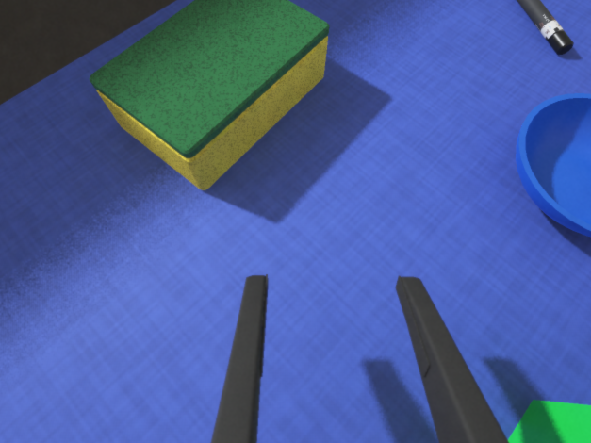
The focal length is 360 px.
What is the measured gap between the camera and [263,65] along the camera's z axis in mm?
177

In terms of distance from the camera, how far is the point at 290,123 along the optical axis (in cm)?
20.9

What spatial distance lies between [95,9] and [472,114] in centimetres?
47.3

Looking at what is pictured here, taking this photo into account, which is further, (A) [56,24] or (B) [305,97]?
(A) [56,24]

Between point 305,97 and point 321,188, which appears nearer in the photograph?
point 321,188

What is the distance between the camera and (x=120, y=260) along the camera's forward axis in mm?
176

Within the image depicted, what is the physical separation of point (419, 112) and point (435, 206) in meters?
0.061

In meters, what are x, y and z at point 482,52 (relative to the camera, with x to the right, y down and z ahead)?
(0.120, -0.109, 0.233)

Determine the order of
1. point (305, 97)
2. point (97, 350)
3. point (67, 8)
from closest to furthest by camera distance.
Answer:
point (97, 350), point (305, 97), point (67, 8)

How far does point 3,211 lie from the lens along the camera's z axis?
0.185 metres

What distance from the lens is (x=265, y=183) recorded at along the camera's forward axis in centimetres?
19.3

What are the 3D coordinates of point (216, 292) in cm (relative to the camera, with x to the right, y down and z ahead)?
(-3.7, 3.3, 17.0)

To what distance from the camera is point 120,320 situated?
6.49 inches

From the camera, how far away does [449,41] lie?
0.776ft

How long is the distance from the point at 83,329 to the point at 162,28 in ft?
0.494

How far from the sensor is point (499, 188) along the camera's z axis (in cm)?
19.4

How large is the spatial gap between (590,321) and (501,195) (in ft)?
0.231
